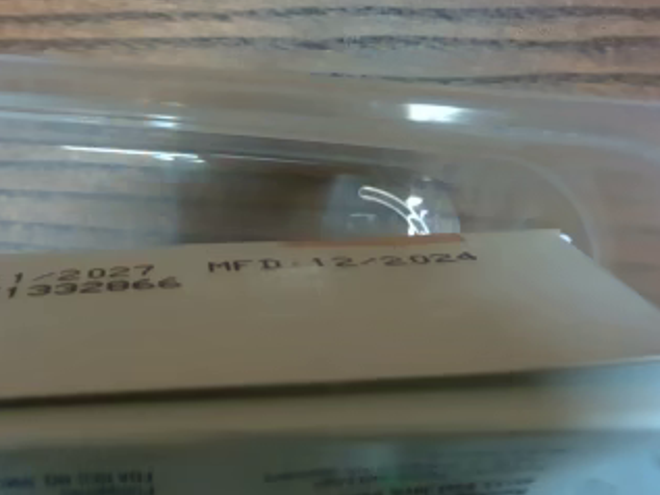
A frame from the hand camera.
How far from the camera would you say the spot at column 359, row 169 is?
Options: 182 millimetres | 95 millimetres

182 millimetres

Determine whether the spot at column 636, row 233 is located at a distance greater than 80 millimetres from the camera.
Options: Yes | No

Yes

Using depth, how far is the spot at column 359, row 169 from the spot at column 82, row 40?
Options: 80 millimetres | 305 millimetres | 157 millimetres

80 millimetres

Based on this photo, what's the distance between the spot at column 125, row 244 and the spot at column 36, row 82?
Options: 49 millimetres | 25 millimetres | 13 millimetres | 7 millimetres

49 millimetres

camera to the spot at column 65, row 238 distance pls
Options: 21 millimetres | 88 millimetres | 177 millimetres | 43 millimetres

177 millimetres

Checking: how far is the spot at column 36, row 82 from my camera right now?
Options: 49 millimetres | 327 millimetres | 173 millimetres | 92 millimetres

173 millimetres

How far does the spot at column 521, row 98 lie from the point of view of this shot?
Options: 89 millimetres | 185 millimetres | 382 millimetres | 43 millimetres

185 millimetres

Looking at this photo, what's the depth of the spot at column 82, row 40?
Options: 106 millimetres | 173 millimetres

173 millimetres

